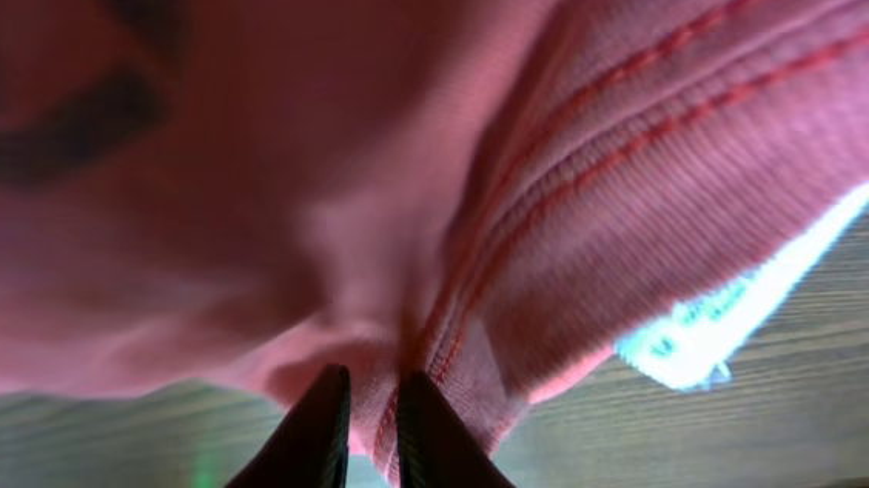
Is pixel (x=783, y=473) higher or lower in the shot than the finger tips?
lower
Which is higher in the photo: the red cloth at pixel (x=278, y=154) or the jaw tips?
the red cloth at pixel (x=278, y=154)
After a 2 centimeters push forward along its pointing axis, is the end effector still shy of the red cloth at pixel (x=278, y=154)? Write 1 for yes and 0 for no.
1
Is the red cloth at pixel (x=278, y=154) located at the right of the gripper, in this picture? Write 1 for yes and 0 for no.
0
